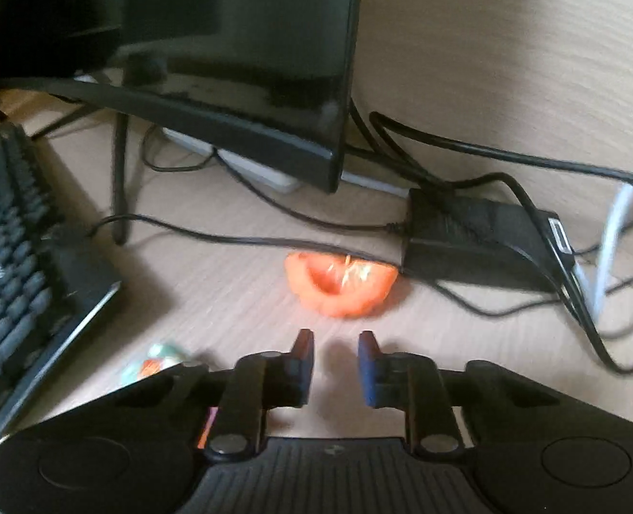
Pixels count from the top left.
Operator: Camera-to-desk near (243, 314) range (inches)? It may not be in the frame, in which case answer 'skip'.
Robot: 7.9 inches
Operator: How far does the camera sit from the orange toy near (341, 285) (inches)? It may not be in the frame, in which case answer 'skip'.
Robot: 7.6 inches
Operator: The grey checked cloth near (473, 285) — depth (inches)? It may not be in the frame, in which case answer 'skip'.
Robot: skip
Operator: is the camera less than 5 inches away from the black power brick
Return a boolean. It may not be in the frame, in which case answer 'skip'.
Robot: false
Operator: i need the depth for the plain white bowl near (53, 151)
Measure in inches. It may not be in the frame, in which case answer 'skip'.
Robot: skip
